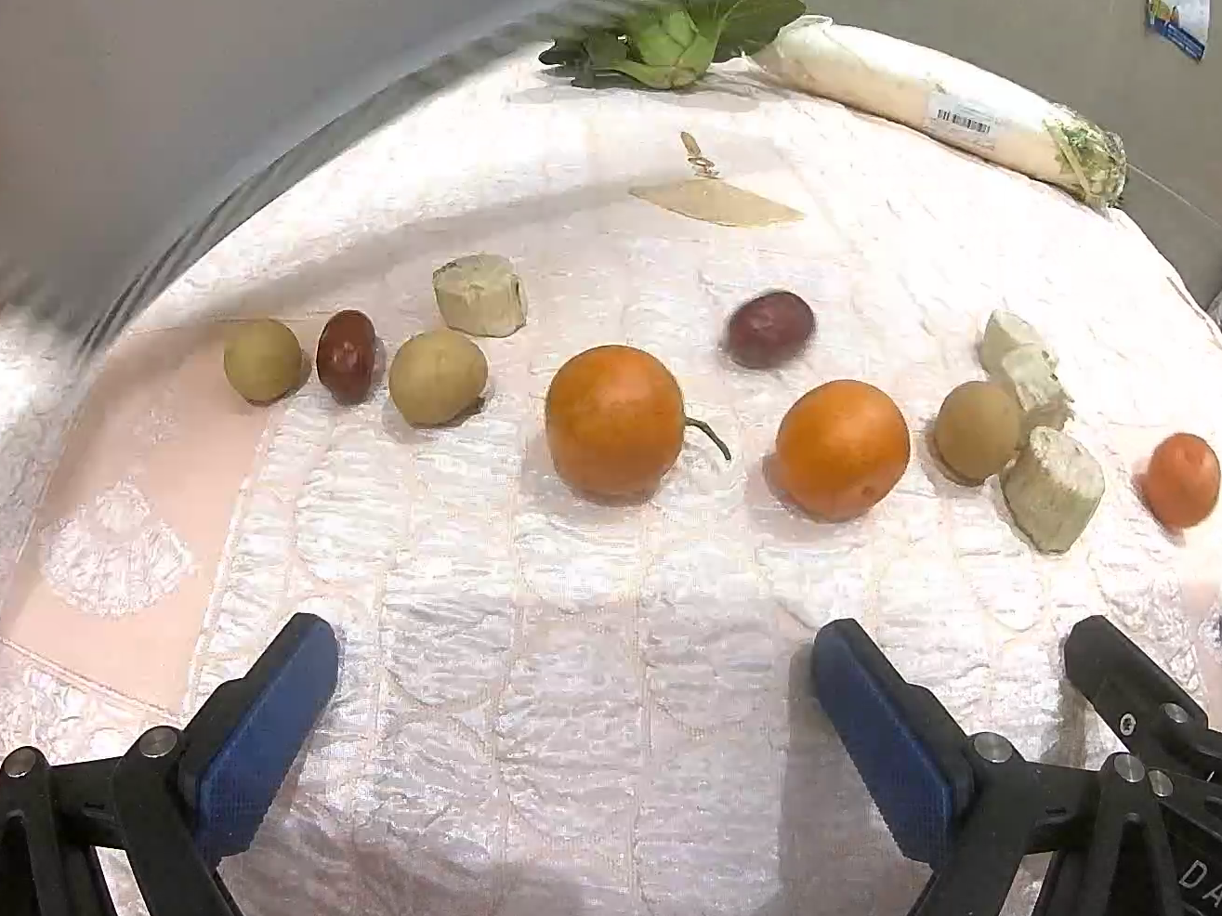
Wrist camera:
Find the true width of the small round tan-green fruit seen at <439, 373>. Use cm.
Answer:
2.5 cm
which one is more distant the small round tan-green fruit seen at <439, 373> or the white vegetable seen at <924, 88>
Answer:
the white vegetable
